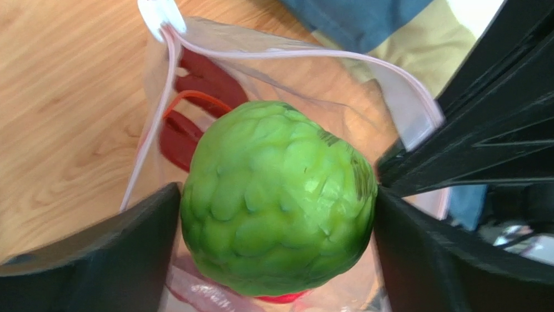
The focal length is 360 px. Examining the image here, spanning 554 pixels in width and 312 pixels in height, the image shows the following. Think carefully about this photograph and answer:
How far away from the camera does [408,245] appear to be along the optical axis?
107mm

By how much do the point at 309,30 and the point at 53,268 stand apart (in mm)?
484

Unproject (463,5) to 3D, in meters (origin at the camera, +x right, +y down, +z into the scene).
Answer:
(0.223, -0.179, 0.423)

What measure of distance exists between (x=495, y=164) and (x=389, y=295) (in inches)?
2.49

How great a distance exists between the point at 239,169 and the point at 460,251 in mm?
67

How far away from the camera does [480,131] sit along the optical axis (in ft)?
0.40

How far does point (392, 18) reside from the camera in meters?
0.43

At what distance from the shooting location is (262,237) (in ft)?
0.37

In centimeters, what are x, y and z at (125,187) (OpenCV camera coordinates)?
(-16.5, 3.4, 39.3)

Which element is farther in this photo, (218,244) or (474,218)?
(474,218)

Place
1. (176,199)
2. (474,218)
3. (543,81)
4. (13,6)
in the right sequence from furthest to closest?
(474,218), (13,6), (176,199), (543,81)

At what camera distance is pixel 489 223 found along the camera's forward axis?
572 millimetres

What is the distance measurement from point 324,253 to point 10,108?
0.38 m

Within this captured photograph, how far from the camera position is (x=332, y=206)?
115mm

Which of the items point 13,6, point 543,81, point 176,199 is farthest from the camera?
point 13,6

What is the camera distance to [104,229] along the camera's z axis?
9.4cm

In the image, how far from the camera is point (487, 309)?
0.220ft

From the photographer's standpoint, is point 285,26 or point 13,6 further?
point 285,26

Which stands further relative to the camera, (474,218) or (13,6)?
(474,218)

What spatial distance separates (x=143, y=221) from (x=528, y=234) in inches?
27.03

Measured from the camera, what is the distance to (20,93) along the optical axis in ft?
1.20

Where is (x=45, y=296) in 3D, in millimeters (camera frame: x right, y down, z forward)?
(-40, 24, 63)

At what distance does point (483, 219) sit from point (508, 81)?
0.54 metres
